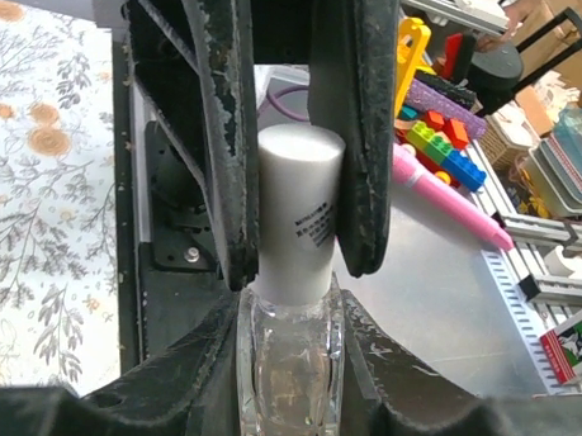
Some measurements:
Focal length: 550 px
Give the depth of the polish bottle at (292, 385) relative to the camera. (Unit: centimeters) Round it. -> 11 centimeters
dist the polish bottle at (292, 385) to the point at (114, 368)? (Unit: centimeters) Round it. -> 37 centimeters
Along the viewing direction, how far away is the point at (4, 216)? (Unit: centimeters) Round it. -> 48 centimeters
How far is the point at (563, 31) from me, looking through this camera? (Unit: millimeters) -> 1676 millimeters
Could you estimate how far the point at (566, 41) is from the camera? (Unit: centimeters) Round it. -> 164 centimeters
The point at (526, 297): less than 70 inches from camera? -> Yes
